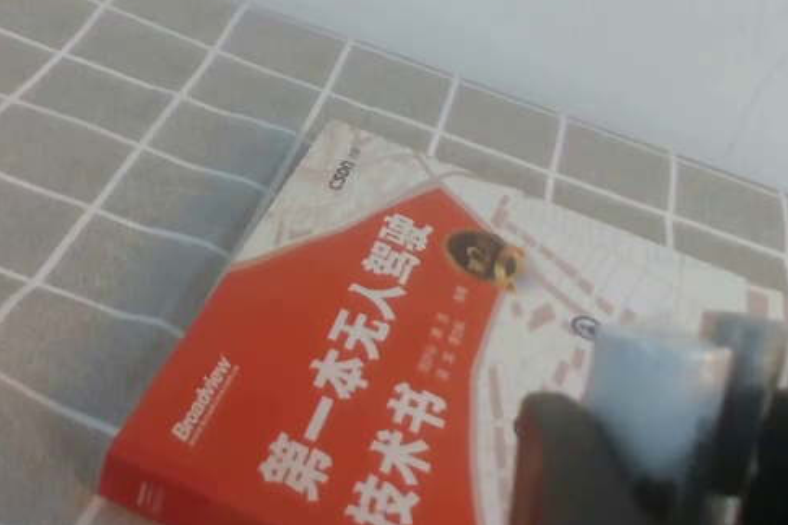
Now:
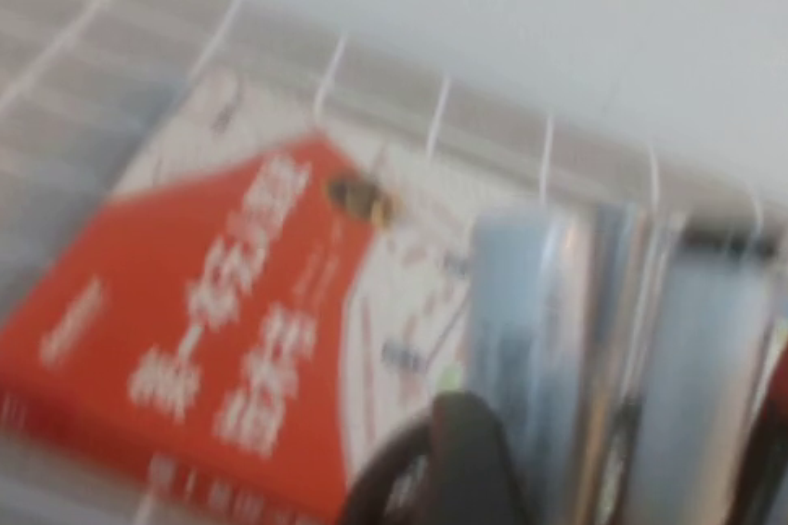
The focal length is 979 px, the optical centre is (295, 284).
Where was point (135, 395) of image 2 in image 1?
[267, 482]
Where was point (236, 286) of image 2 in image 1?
[362, 358]
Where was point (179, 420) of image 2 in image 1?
[312, 508]
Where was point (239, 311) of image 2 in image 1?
[366, 385]
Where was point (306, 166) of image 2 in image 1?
[425, 224]
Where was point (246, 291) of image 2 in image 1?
[372, 363]
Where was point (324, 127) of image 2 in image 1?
[441, 182]
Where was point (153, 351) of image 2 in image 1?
[283, 433]
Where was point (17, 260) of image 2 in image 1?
[144, 331]
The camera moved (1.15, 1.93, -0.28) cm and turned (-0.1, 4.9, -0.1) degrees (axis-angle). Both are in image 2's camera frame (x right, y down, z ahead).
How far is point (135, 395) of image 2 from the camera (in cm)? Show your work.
Match in image 1: (267, 482)
Lens distortion: small
With the camera's turn undone = (267, 482) rotated by (0.1, -4.9, 0.1) degrees = (182, 481)
Disparity in y = 481 - 395 = 86 px
Pixels from centre = 481 - 284 = 197 px
Depth = (focal length * move down - pixels from centre * move ahead) / disparity = (979 * 1.93 - 197 * (-0.28)) / 86 = (1889.47 - (-55.16)) / 86 = 1944.63 / 86 = 22.6 cm
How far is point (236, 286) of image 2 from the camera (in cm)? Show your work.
Match in image 1: (362, 358)
Lens distortion: small
With the camera's turn undone = (362, 358) rotated by (0.1, -4.9, 0.1) degrees = (278, 356)
Disparity in y = 356 - 286 = 70 px
Pixels from centre = 356 - 284 = 72 px
Depth = (focal length * move down - pixels from centre * move ahead) / disparity = (979 * 1.93 - 72 * (-0.28)) / 70 = (1889.47 - (-20.16)) / 70 = 1909.63 / 70 = 27.3 cm
